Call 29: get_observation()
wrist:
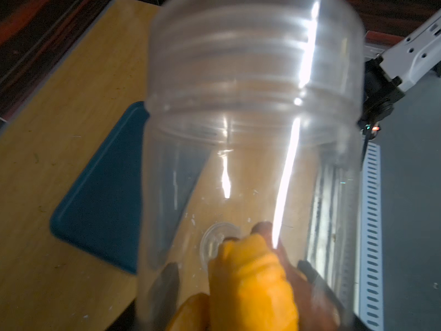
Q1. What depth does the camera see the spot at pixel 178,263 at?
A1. About 22 cm

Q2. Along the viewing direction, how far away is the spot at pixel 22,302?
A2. About 32 cm

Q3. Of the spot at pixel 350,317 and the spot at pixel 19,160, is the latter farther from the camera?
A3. Yes

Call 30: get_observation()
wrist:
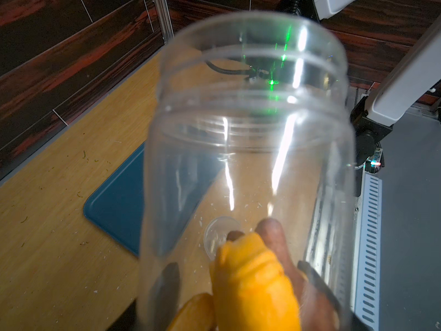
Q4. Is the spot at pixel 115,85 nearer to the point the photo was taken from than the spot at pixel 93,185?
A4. No

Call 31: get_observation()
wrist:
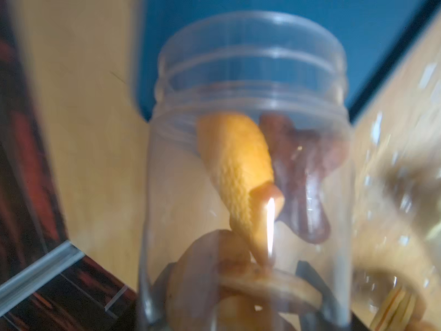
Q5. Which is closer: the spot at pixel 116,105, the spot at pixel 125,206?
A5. The spot at pixel 116,105

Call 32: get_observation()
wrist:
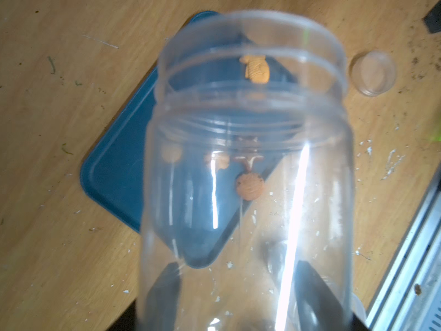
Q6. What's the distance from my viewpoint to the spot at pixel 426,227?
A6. About 29 cm

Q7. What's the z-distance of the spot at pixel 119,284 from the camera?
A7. About 27 cm

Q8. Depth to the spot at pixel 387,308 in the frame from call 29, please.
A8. About 29 cm

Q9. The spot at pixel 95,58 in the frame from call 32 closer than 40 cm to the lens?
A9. Yes

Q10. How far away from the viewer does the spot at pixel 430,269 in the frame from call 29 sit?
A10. About 31 cm

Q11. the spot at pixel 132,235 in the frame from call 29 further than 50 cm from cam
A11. No

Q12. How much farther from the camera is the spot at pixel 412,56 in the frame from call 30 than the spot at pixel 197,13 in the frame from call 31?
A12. 8 cm

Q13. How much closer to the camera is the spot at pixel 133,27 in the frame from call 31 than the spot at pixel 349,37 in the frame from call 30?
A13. 33 cm

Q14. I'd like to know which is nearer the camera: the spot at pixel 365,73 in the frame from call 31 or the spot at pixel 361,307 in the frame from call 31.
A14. The spot at pixel 365,73 in the frame from call 31

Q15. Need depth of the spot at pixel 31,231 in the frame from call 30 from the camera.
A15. About 41 cm

